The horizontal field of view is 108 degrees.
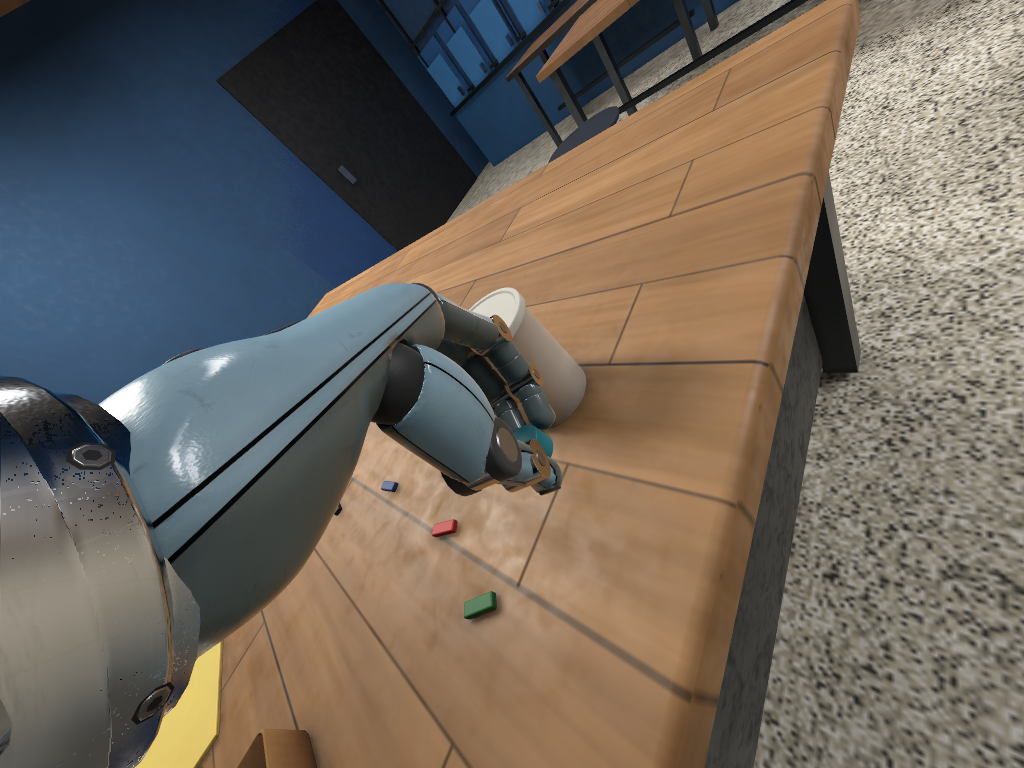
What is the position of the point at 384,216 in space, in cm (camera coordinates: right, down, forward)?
(-157.8, -207.4, 462.0)

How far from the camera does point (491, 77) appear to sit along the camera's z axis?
13.659 ft

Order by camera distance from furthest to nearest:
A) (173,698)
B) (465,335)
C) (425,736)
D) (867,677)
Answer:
(867,677) > (425,736) > (465,335) > (173,698)

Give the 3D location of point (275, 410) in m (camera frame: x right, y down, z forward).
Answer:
(-0.040, 0.004, 0.063)

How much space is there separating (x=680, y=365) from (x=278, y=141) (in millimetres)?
5059

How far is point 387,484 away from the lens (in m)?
0.561

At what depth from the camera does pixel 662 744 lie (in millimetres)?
214

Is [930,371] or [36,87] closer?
[930,371]

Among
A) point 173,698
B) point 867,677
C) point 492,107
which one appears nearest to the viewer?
point 173,698

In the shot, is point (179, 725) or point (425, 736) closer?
point (425, 736)

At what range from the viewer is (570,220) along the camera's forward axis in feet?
2.258

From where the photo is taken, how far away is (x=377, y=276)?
1652 mm

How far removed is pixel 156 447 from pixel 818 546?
1.124m

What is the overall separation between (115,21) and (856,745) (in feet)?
19.369

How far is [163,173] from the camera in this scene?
333.0 cm

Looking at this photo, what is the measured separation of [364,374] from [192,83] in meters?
5.238

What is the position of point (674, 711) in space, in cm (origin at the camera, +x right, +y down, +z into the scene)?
(9.5, 19.2, 21.9)

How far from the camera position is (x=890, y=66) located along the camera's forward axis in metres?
1.496

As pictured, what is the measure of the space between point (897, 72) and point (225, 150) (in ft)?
16.078

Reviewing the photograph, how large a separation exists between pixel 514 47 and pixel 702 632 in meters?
5.166

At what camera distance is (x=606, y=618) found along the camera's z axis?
269 millimetres

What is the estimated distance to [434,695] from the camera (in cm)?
32.3

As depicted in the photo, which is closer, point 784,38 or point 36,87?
point 784,38
